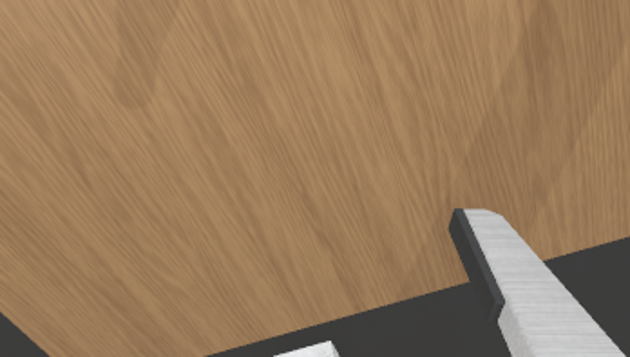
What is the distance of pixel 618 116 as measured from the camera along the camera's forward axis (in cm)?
67.5

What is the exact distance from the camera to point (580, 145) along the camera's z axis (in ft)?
2.281

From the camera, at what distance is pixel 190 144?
609mm

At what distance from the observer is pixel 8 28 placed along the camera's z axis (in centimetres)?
48.8

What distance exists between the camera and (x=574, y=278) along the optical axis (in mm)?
2172

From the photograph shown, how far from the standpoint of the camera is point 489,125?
65.6cm
